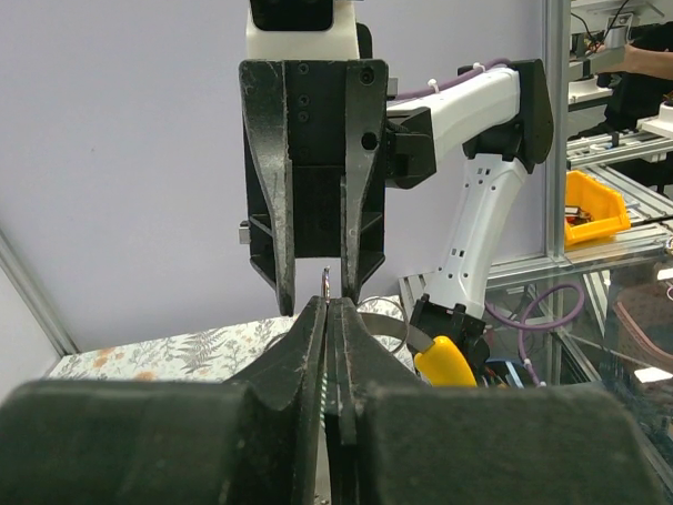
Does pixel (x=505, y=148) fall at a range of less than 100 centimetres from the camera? yes
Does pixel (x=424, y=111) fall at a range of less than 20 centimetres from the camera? no
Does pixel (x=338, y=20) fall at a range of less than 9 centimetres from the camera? no
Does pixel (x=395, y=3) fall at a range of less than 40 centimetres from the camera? no
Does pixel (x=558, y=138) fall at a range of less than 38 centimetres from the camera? no
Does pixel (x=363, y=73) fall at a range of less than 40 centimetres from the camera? yes
